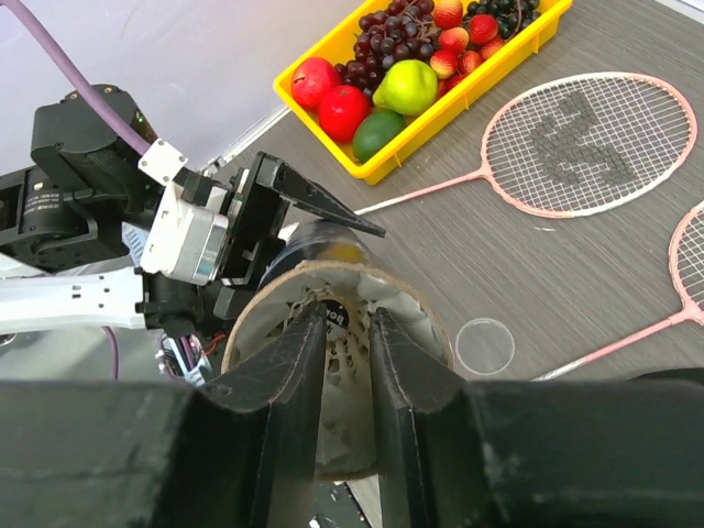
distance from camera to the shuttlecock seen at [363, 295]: 0.148m
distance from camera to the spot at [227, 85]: 0.713m
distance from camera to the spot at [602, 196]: 0.508m
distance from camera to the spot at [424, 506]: 0.061m
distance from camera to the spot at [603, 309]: 0.472m
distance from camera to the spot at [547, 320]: 0.487m
